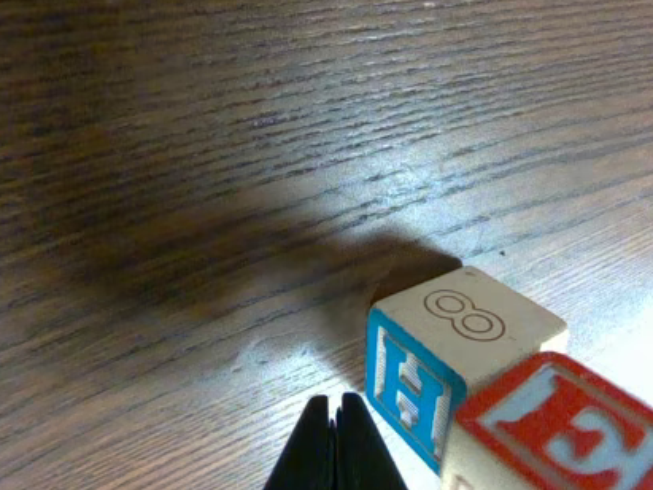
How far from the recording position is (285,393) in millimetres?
115

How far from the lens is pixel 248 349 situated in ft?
0.342

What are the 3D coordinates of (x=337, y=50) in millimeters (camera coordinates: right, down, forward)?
(2, -34, 89)

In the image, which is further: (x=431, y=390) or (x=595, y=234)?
(x=595, y=234)

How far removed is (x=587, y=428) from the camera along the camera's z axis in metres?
0.087

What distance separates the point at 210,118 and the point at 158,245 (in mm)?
22

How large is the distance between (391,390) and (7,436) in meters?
0.073

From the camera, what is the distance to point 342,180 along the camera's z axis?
0.330 feet

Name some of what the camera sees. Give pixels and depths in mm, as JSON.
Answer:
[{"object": "red-faced block", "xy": [572, 439], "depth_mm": 85}]

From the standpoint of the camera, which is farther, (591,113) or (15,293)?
(591,113)

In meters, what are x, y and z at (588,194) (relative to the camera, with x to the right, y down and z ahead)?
(0.079, -0.015, 0.152)

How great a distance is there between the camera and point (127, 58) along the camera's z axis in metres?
0.071

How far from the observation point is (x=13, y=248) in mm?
73

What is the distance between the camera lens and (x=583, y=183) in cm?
14.9

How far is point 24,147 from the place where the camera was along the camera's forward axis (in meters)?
0.069

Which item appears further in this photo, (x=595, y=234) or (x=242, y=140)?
(x=595, y=234)

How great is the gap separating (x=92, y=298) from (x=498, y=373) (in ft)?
0.240

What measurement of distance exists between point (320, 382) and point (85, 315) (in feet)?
0.185
